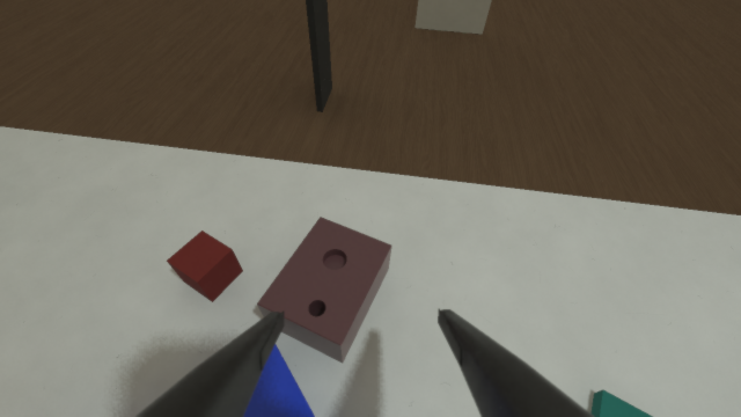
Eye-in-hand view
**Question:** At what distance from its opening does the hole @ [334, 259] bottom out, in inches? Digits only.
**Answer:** 0.3

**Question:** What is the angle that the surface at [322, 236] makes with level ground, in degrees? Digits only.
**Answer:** 0

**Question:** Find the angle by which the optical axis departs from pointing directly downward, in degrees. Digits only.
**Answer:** 40

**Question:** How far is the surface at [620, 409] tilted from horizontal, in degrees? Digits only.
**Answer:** 0

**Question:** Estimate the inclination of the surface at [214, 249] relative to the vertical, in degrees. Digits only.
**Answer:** 90

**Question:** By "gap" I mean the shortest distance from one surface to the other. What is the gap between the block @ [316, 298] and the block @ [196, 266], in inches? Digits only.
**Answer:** 1.6

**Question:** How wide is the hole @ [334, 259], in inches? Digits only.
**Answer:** 0.6

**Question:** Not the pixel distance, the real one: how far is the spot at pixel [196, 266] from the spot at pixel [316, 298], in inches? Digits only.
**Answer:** 3.2

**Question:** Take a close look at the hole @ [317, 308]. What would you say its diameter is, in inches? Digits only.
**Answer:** 0.4

